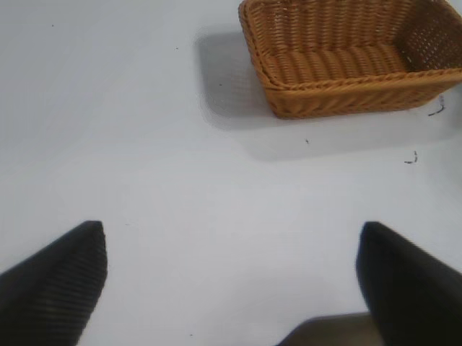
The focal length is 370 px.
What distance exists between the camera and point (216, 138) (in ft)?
1.386

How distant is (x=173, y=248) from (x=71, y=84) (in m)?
0.261

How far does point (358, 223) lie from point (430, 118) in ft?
0.601

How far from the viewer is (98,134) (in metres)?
0.422

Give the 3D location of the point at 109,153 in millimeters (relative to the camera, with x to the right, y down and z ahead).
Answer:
(-137, -10, 407)

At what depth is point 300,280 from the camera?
330 mm

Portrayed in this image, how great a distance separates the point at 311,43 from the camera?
50.2 cm

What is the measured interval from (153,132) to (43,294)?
348 mm

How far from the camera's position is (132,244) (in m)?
0.347

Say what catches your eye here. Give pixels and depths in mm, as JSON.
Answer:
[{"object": "basket", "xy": [346, 101], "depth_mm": 406}]

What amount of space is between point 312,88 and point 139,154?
0.195 m

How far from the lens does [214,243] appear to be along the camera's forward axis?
349 mm

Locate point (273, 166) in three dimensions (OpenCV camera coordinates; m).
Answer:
(0.040, 0.003, 0.401)

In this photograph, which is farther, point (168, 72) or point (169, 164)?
point (168, 72)

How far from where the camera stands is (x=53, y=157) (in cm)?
40.3

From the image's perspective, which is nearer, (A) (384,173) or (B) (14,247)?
(B) (14,247)

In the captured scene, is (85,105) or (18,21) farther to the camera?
(18,21)

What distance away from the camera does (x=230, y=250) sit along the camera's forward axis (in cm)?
34.5
